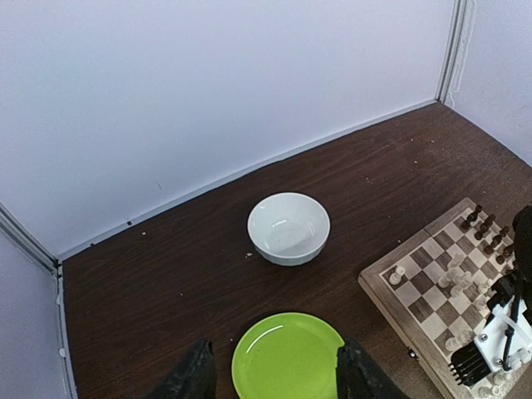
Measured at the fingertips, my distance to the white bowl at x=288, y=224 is 14 inches.
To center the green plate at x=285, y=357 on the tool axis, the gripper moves 1 inch right and 9 inches down.
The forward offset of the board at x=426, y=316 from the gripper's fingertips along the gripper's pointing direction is 7 inches.
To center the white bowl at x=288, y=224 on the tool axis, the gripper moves 1 inch right and 5 inches down.
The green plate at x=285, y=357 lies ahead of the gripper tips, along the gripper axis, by 6 inches.
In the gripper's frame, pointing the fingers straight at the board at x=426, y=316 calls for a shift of 8 inches right and 7 inches down.
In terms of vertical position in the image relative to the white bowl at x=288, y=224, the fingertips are further down.
